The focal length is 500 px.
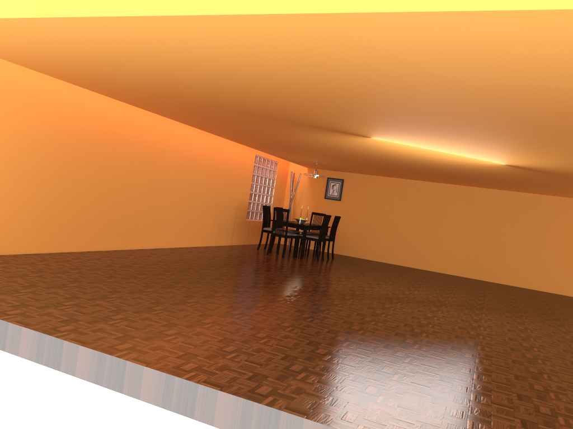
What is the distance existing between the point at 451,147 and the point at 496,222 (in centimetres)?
467

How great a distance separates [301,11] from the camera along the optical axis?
7.09 ft

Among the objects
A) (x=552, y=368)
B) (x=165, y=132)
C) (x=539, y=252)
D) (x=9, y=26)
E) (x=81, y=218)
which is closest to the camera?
(x=9, y=26)

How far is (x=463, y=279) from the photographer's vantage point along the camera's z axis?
899 cm

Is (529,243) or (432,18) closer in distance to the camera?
(432,18)

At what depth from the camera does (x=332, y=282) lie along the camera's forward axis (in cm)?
617

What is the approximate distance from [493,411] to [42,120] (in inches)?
184

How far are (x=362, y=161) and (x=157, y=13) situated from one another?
5.64m

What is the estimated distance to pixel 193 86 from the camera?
402 centimetres

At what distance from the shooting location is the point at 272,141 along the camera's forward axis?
22.4ft

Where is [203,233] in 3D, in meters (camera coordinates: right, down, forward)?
(-1.34, 0.30, 8.01)

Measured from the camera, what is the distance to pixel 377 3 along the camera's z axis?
6.66 feet

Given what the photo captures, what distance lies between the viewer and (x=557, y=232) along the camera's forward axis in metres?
8.80

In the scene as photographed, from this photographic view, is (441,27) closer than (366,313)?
Yes

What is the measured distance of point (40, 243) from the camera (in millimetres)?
5146

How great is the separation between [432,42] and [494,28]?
12.3 inches

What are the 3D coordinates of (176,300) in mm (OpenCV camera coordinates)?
(-872, 681, 3933)

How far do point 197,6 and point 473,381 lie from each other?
2.57 meters

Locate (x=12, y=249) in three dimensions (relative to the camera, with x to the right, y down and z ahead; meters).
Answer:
(-2.68, 0.34, 4.86)

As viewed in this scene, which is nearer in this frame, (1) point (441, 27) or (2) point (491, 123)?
(1) point (441, 27)

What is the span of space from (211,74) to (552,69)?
2155 millimetres

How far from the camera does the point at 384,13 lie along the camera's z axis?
2.03 m

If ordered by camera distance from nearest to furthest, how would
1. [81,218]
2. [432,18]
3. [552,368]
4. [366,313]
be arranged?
[432,18], [552,368], [366,313], [81,218]
